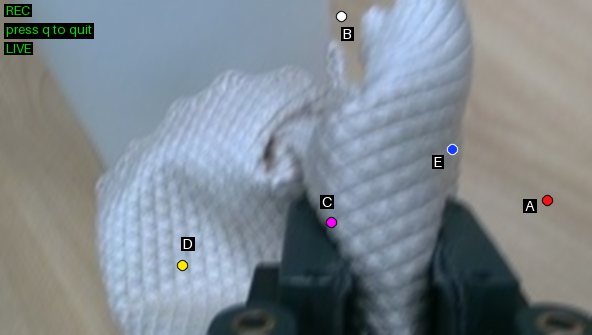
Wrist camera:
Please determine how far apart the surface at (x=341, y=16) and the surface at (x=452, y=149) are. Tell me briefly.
I get 191mm.
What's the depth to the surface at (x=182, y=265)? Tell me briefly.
106mm or so.
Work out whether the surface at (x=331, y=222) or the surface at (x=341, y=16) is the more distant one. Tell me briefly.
The surface at (x=341, y=16) lies farther out.
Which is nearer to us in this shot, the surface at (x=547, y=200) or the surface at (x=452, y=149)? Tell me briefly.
It's the surface at (x=452, y=149).
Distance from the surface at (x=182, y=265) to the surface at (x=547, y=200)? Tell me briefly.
It comes to 142mm.
